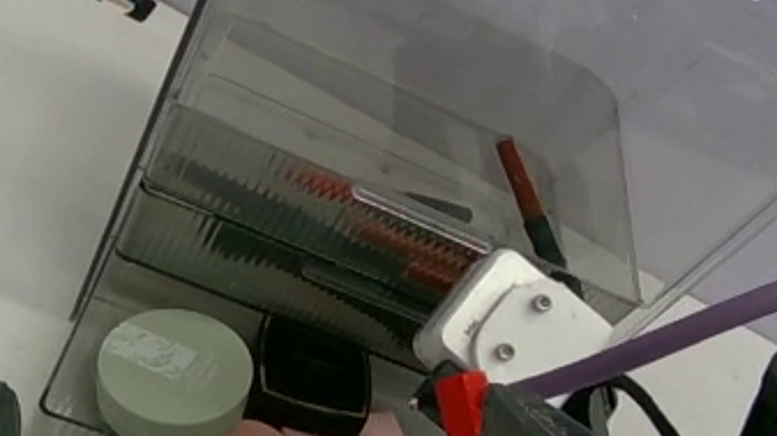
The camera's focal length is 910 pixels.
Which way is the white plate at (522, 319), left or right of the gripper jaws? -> right
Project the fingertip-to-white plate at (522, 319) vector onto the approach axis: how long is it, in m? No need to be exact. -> 0.09 m
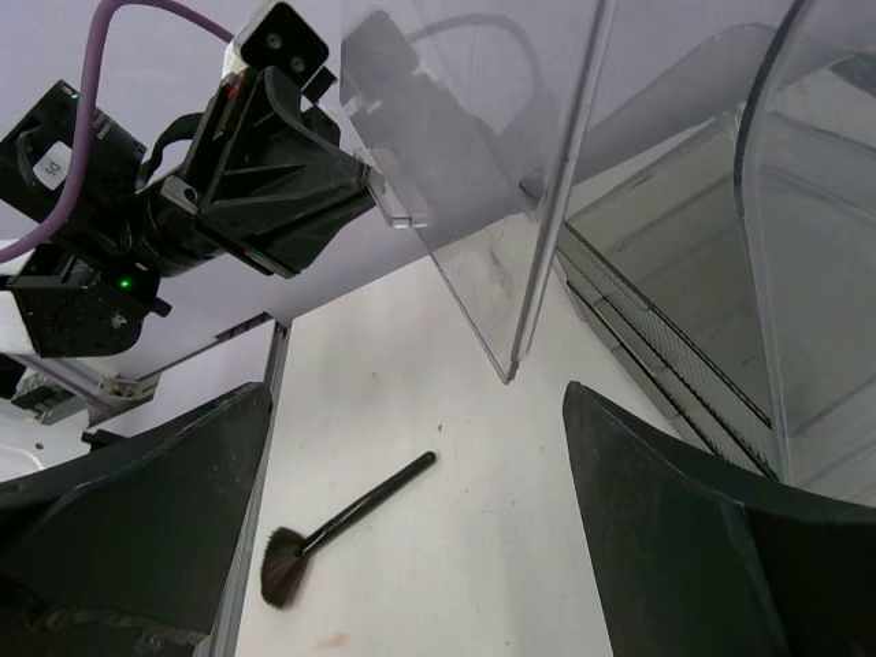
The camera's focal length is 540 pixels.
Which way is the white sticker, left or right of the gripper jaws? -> left
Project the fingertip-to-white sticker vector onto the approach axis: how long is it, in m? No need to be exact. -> 0.16 m
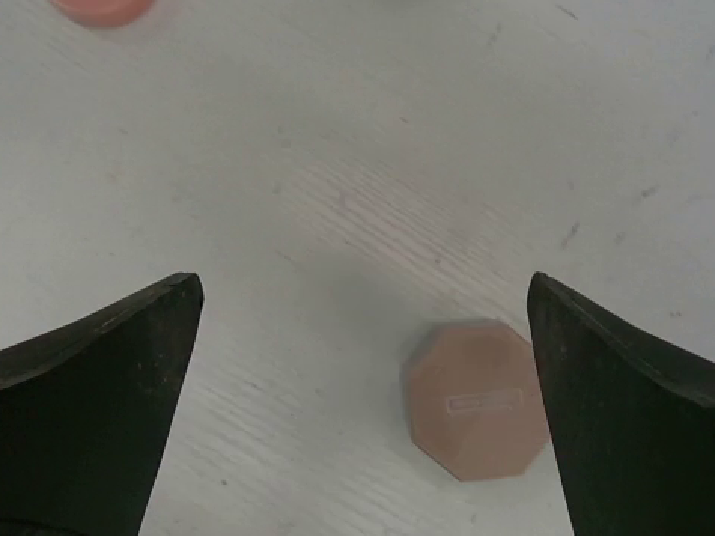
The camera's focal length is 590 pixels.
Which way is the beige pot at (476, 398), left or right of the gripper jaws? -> right
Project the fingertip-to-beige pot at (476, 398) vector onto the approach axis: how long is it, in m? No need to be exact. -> 0.02 m
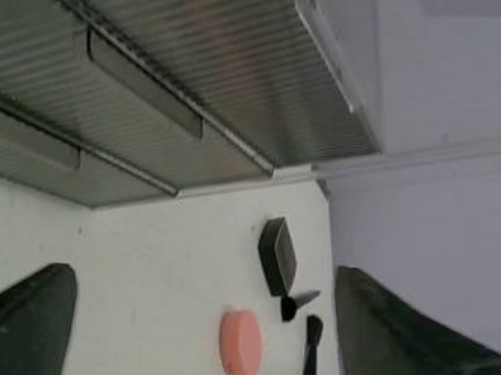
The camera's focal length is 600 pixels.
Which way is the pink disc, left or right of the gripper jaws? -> right
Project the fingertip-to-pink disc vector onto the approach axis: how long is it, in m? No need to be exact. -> 0.14 m
